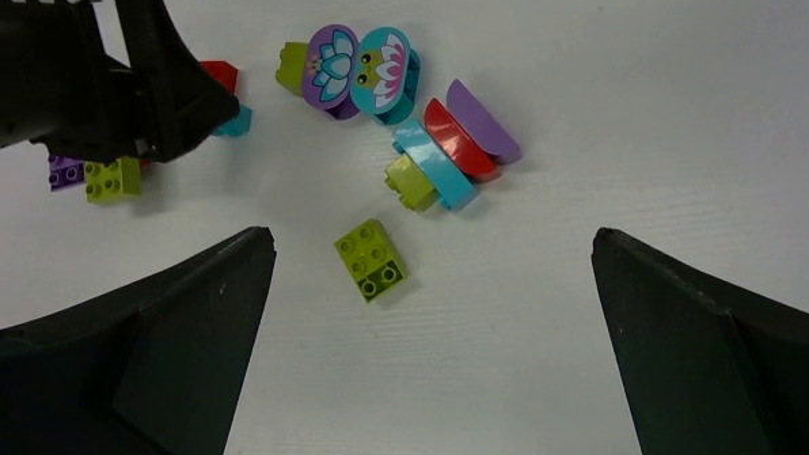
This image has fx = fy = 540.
Input: If the image were rotated 180 degrees, which side of the small lime brick located at (367, 249) would the purple brick located at (68, 170) be on, left or right?
Output: Right.
Input: Which direction, left or right as seen in the image, should the small lime brick located at (367, 249) be nudged to get it farther from the purple brick located at (68, 170)?
Output: Right.
